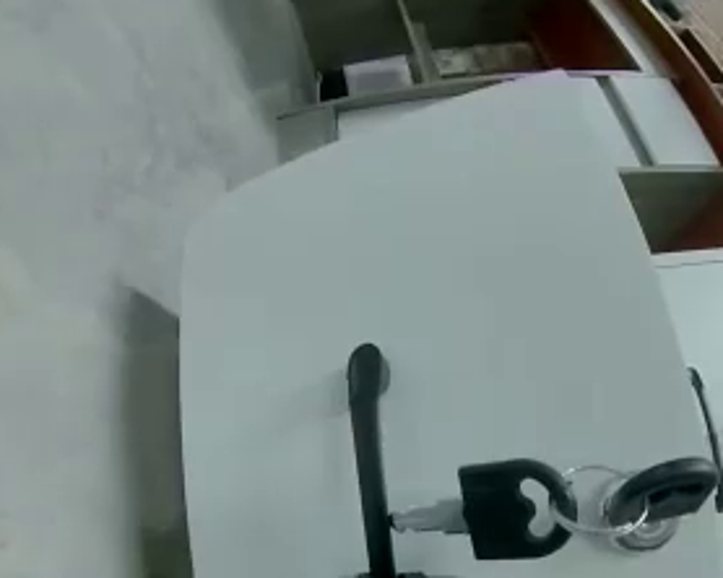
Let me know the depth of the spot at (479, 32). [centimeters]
114.0 centimeters
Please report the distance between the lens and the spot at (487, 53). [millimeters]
1246 millimeters
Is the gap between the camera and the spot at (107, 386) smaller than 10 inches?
yes
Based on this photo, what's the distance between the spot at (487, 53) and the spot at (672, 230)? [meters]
0.931 meters
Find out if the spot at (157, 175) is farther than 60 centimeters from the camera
no
